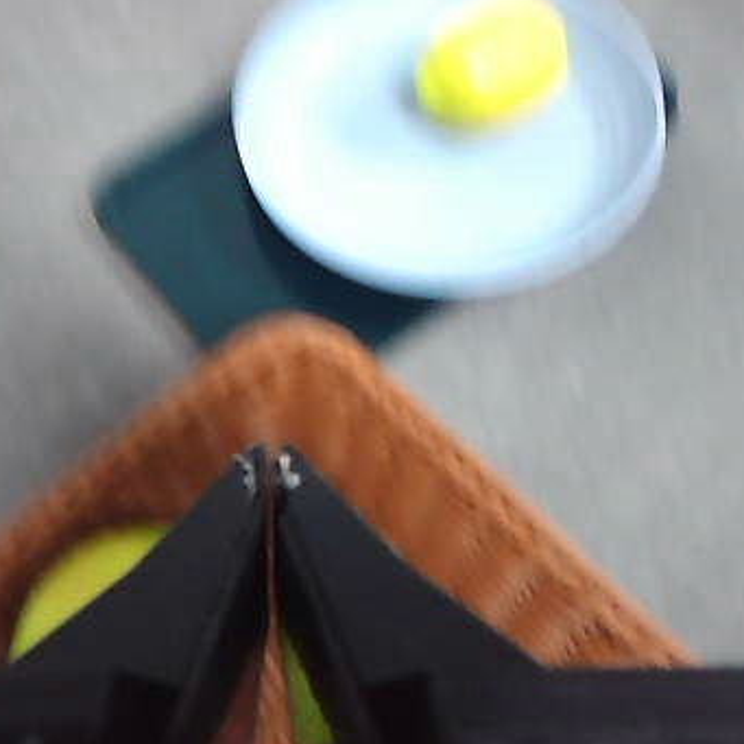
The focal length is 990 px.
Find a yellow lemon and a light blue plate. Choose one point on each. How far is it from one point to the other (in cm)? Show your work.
Yellow lemon: pixel (494, 62), depth ~ 47.9 cm
Light blue plate: pixel (420, 208), depth ~ 48.8 cm
Gap in the image plane ~ 7.8 cm
Depth gap = 48.8 - 47.9 = 0.9 cm
Straight-line distance = sqrt(gap in the image plane**2 + depth gap**2) = sqrt(7.8**2 + 0.9**2) = 7.9 cm
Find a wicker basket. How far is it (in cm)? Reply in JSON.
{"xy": [293, 382], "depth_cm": 39.3}
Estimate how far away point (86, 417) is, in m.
0.45
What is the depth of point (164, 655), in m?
0.08
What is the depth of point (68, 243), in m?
0.50
